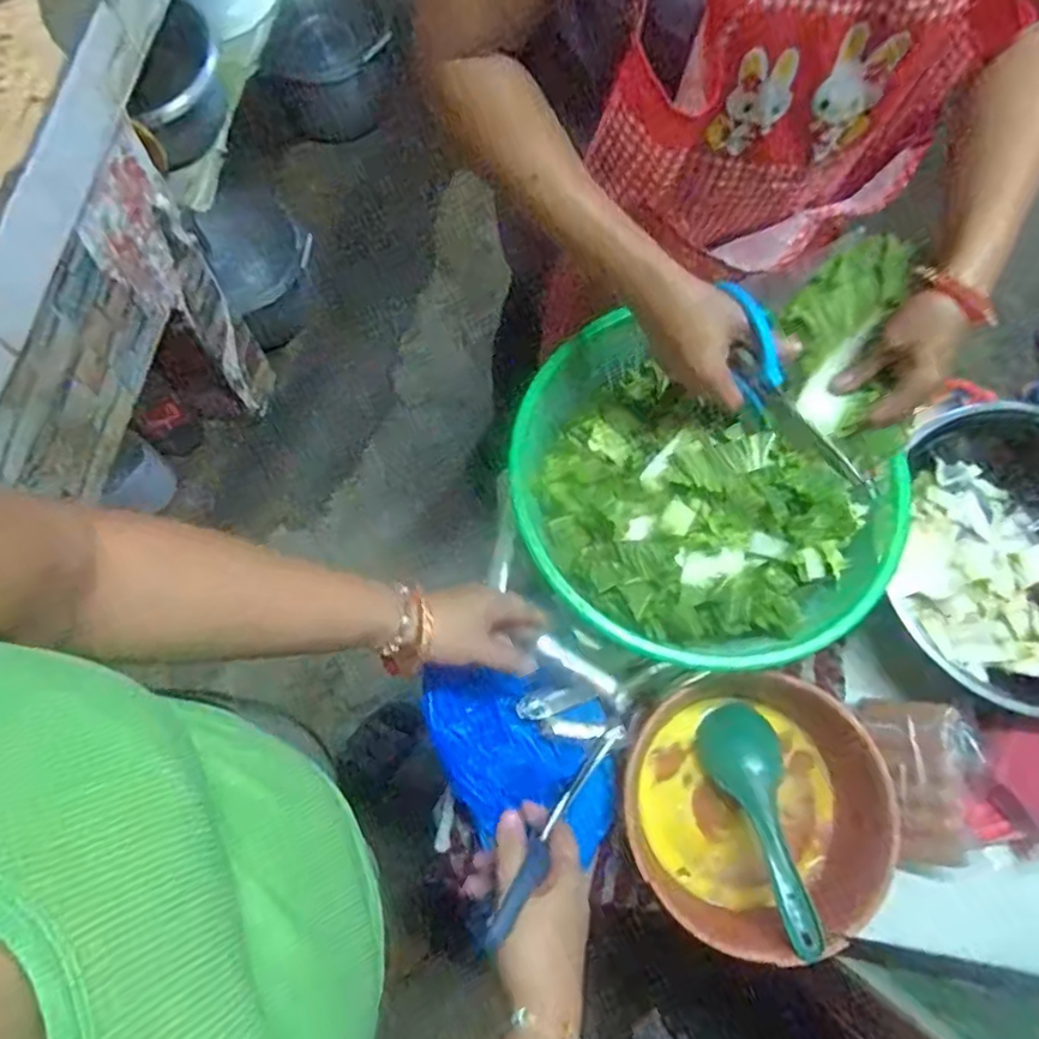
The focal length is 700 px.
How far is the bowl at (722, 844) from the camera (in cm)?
59.2
